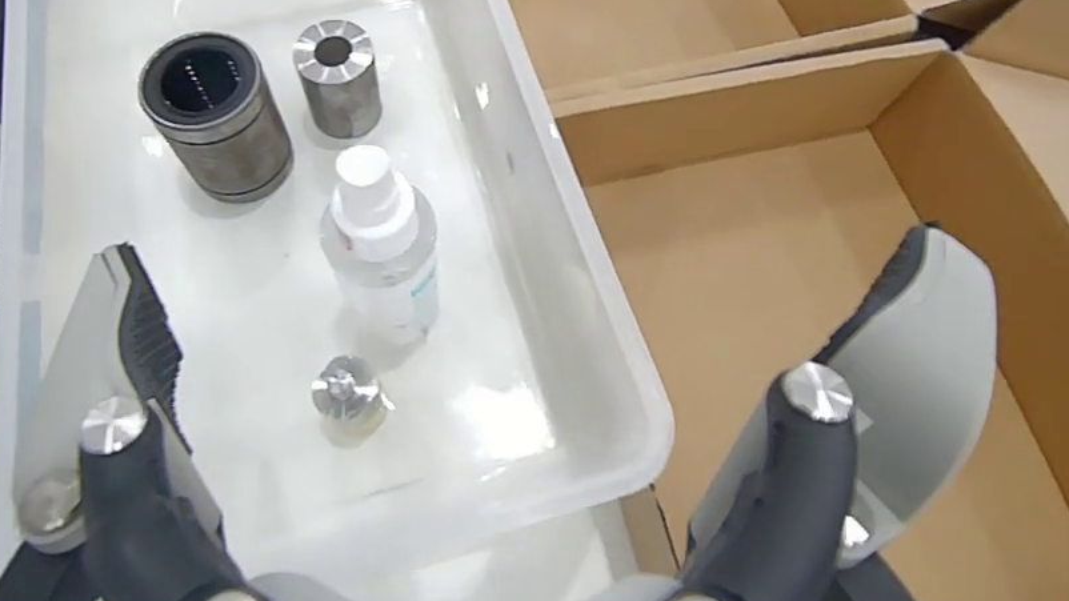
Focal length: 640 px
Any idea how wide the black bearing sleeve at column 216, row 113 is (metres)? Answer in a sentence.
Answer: The estimated width of the black bearing sleeve at column 216, row 113 is 0.048 metres.
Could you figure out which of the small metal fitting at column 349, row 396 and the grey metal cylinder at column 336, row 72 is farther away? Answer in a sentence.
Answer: Of the small metal fitting at column 349, row 396 and the grey metal cylinder at column 336, row 72, the one sitting further away is the grey metal cylinder.
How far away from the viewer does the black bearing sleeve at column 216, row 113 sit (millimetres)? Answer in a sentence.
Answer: Seen from the camera, the black bearing sleeve at column 216, row 113 lies at a depth of 263 millimetres.
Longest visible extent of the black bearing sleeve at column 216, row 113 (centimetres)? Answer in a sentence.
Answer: The physical length of the black bearing sleeve at column 216, row 113 comes to roughly 8.1 centimetres.
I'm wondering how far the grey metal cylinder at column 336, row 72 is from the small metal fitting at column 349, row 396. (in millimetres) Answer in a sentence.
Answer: Taking depth into account, the small metal fitting at column 349, row 396 and the grey metal cylinder at column 336, row 72 are 145 millimetres apart.
